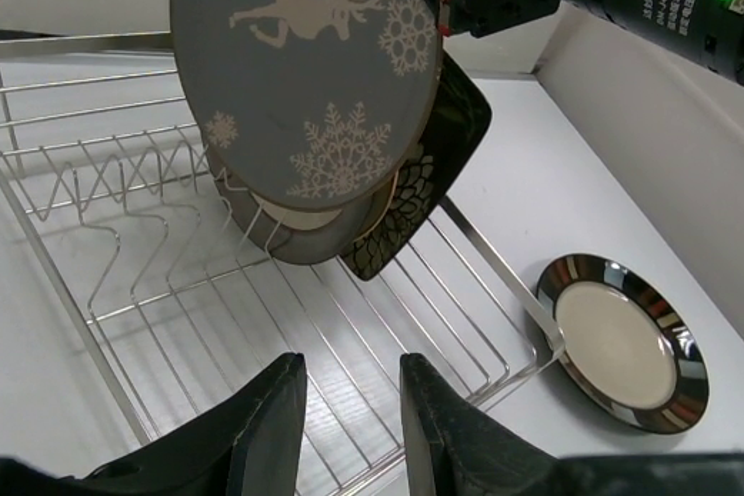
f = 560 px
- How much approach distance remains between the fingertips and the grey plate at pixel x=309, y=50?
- 25.2 centimeters forward.
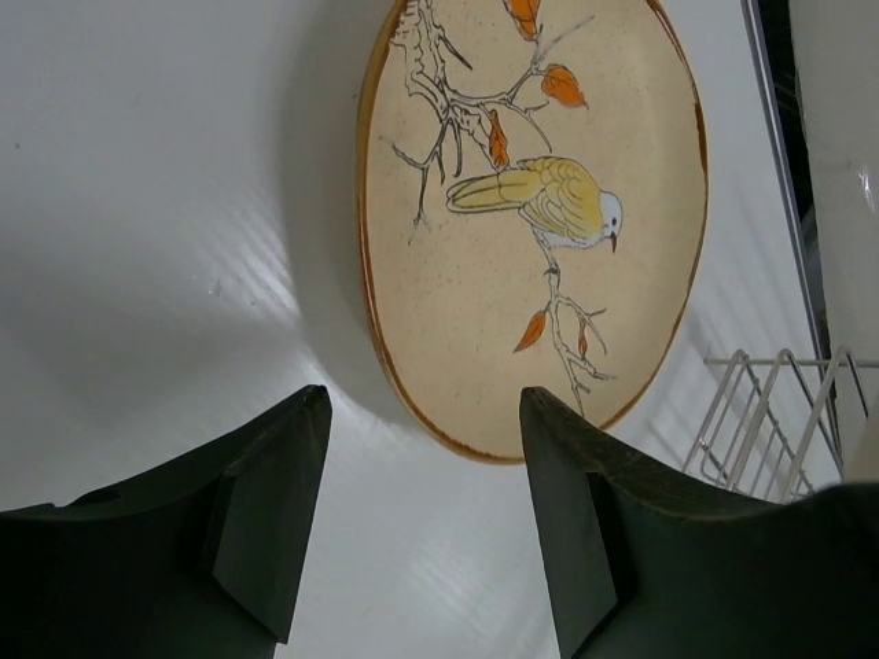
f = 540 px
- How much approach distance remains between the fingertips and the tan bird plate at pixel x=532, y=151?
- 10.6 centimeters forward.
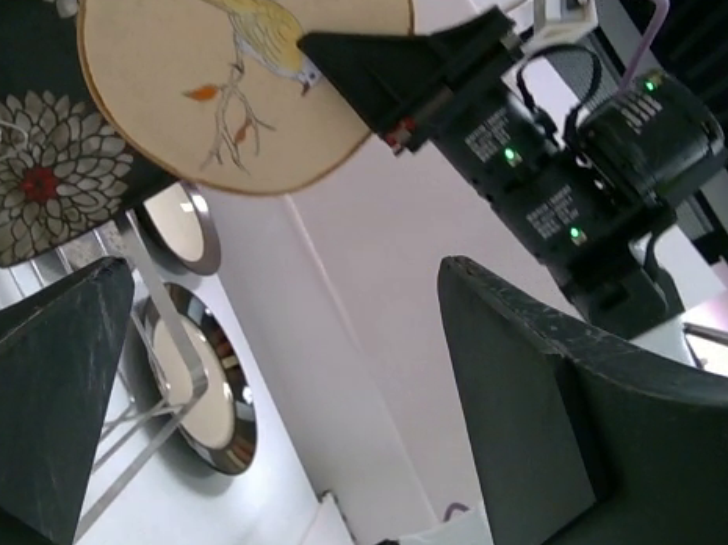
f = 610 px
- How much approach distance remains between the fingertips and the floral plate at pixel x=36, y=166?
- 22.0 centimeters forward.
